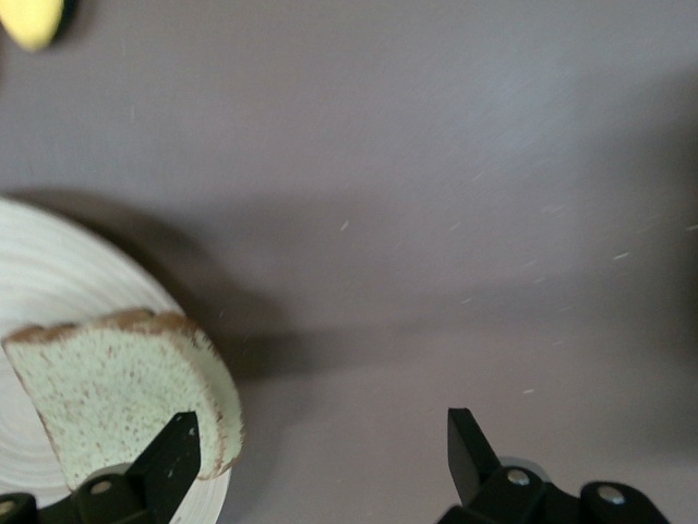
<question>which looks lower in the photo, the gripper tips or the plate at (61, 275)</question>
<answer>the gripper tips</answer>
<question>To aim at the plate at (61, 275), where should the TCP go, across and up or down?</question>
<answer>left by 166 mm and up by 41 mm</answer>
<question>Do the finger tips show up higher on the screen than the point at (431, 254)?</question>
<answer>no</answer>
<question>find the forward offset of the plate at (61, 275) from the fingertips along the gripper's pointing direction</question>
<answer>about 99 mm</answer>
